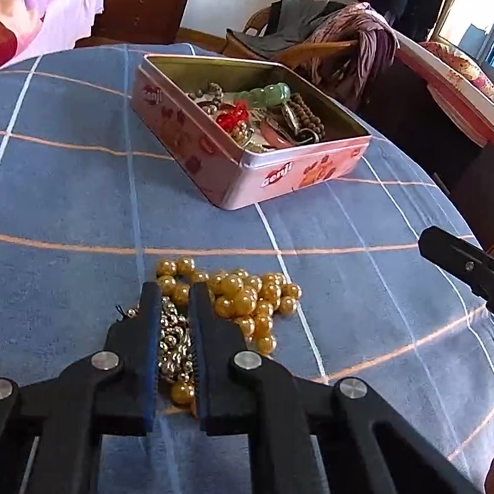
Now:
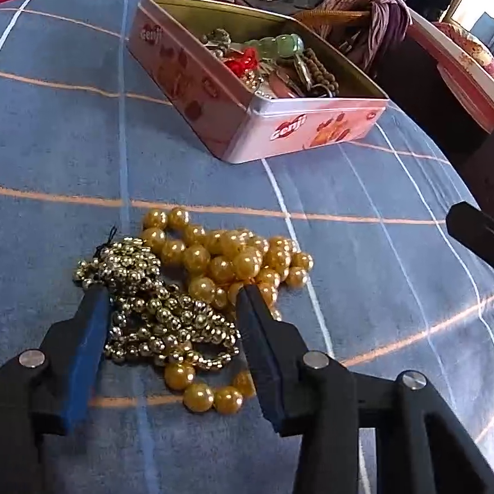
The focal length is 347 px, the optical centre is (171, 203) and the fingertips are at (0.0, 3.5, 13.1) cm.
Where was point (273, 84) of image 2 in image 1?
[264, 130]
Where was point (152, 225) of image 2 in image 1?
[164, 273]
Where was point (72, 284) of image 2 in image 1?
[100, 321]
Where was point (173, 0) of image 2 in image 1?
[170, 59]
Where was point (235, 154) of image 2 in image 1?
[231, 202]
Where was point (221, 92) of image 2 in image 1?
[216, 149]
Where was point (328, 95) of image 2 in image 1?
[314, 139]
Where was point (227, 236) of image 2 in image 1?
[228, 279]
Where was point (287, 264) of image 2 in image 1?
[278, 295]
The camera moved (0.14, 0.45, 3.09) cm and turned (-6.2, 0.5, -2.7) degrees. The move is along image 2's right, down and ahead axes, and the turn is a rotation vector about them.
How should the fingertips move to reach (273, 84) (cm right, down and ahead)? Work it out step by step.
Same point in image 1: (264, 130)
Lens distortion: too large to triangulate
Estimated depth ≈ 28.2 cm
Right of the camera ≈ 9.0 cm
Down from the camera ≈ -10.5 cm
From the fingertips = (right, down, depth) - fingertips = (9.0, -10.5, 28.2) - (0.0, 3.5, 13.1) = (9.0, -14.0, 15.1) cm
Would the fingertips close on that exact spot? no
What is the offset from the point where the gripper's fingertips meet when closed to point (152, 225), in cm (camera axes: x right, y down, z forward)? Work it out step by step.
Same point in image 1: (164, 273)
Lens distortion: small
Corrected for the turn = (164, 273) rotated by (6.2, -0.5, 2.7) degrees = (159, 234)
Disparity in y = 234 - 225 = 9 px, too small to triangulate
Estimated depth ≈ 15.0 cm
Right of the camera = (x - centre x) * depth / focal length = (152 - 171) * 15.0 / 347 = -0.8 cm
Down from the camera = (y - centre y) * depth / focal length = (225 - 203) * 15.0 / 347 = 1.0 cm
From the fingertips = (right, down, depth) - fingertips = (-0.8, 1.0, 15.0) - (0.0, 3.5, 13.1) = (-0.8, -2.5, 1.9) cm
Would the fingertips close on that exact spot? no
